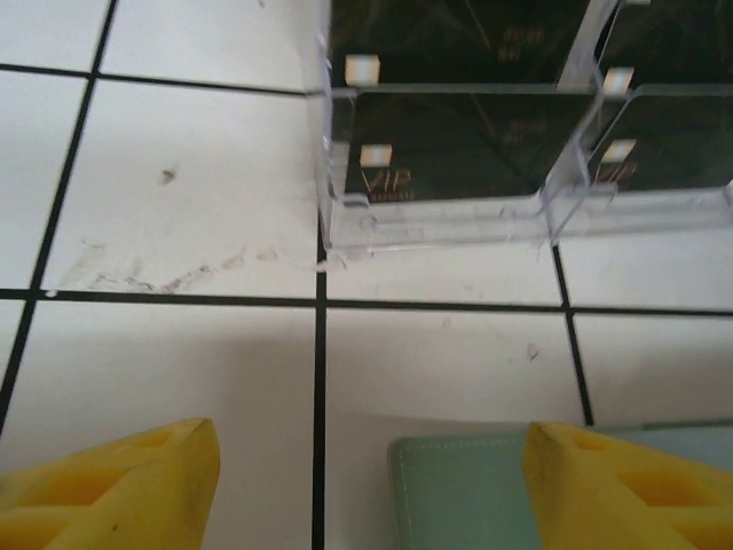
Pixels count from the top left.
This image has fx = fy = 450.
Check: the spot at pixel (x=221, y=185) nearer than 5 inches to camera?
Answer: No
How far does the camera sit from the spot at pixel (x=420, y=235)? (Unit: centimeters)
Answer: Approximately 18.6 centimeters
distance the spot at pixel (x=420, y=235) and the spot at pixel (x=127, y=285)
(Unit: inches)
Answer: Approximately 4.4 inches
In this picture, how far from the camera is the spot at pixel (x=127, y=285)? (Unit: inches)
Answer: Approximately 6.3 inches
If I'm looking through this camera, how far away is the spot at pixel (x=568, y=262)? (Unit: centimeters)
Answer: Approximately 19.2 centimeters
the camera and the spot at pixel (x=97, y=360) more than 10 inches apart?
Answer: No
